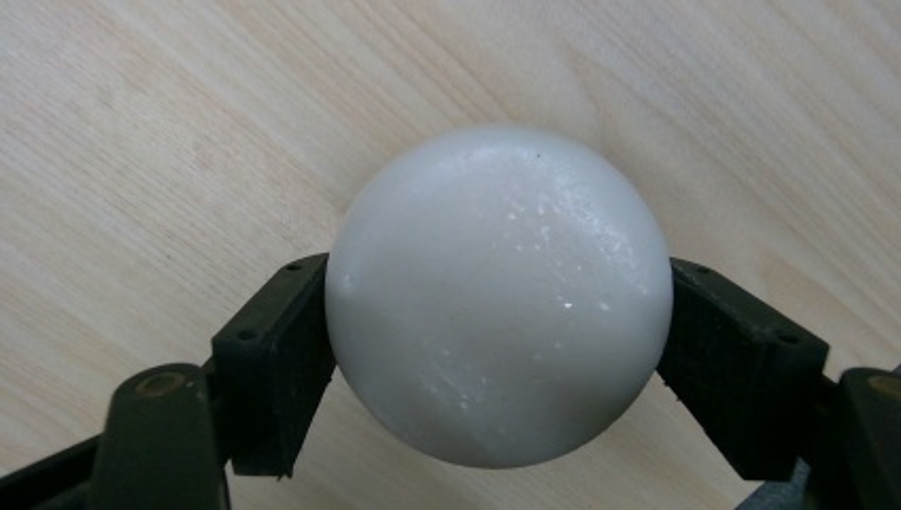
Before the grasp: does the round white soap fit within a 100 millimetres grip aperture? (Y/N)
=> Y.
